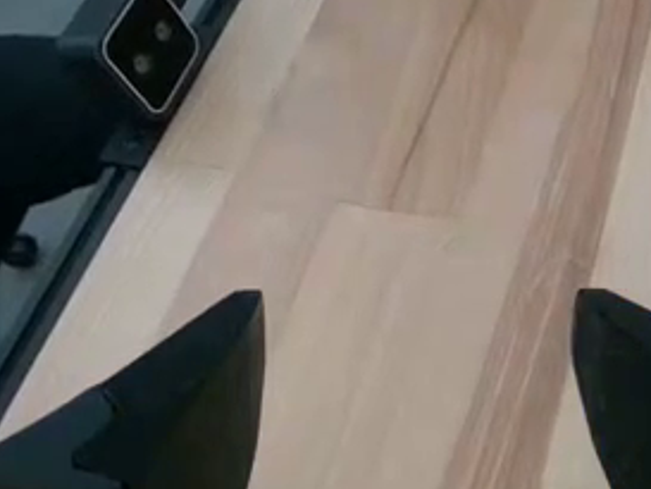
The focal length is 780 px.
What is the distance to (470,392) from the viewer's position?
232 mm

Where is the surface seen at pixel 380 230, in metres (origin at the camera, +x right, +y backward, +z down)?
(0.019, -0.270, -0.005)

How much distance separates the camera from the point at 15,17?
6.254ft

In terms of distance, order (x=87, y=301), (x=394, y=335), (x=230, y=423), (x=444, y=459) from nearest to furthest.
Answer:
(x=230, y=423) < (x=444, y=459) < (x=394, y=335) < (x=87, y=301)

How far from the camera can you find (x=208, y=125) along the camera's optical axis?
0.322 meters

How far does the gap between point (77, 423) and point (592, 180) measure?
21.8cm

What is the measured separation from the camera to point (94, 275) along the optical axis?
30.2cm

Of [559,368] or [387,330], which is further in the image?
[387,330]

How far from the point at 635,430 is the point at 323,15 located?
27.6 centimetres

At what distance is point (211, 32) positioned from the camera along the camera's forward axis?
349 millimetres

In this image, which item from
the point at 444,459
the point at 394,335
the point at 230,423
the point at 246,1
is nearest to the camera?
the point at 230,423

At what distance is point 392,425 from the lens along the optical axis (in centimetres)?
23.5

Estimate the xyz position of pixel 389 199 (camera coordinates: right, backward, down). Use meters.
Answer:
(0.023, -0.275, -0.016)

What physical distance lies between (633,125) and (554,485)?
0.122 metres

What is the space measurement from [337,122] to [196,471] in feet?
0.773

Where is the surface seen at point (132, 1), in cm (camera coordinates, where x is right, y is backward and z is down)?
(-7.6, -29.9, -9.6)

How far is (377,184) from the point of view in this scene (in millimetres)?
279

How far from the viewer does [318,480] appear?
0.234 m

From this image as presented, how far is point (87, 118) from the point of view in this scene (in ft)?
1.141

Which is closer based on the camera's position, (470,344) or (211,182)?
(470,344)

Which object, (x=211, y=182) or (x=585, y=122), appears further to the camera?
(x=211, y=182)

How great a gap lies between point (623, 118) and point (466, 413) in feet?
0.377

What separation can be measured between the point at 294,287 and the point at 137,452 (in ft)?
0.676
